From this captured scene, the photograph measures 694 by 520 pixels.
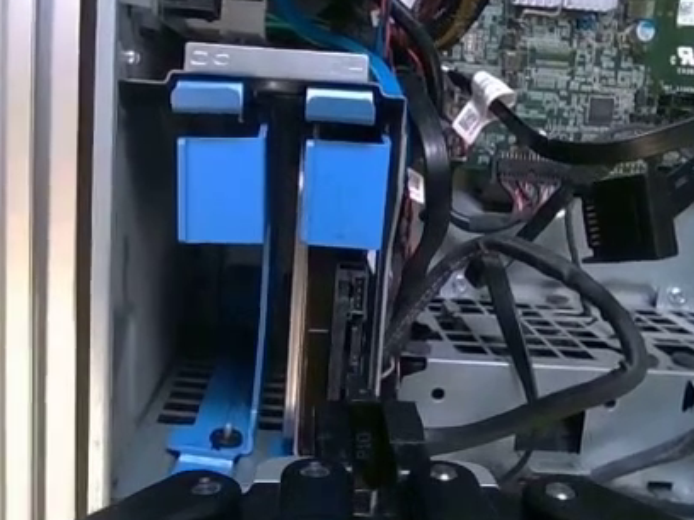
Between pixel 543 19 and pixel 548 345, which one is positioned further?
pixel 543 19

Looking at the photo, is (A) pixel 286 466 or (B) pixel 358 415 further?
(B) pixel 358 415

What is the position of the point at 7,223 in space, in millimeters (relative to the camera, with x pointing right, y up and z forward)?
(-162, 17, 311)

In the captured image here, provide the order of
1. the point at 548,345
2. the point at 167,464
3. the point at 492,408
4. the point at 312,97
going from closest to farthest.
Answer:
1. the point at 312,97
2. the point at 167,464
3. the point at 492,408
4. the point at 548,345

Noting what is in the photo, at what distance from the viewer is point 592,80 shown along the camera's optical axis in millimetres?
296

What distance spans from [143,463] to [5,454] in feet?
0.602

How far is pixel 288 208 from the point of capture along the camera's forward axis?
17.7cm

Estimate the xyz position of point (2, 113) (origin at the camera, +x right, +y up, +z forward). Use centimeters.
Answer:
(-16.1, 6.9, 30.1)

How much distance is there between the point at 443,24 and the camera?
0.753ft

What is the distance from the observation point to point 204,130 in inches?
6.35

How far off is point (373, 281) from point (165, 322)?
0.321 feet

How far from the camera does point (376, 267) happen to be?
6.87 inches

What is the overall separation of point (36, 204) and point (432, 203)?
0.206m

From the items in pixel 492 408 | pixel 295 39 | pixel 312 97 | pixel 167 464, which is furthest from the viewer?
pixel 492 408

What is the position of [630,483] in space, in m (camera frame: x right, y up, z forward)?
(0.098, -0.077, 0.241)

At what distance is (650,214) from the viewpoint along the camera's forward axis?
0.352 ft

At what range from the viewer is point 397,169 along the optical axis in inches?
6.50

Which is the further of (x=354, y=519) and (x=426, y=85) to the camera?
(x=426, y=85)

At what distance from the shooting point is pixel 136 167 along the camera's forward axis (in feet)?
0.567

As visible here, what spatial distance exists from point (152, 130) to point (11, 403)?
216 mm

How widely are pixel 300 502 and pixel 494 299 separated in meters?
0.151

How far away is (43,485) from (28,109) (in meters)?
0.188

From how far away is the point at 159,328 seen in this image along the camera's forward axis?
228 millimetres
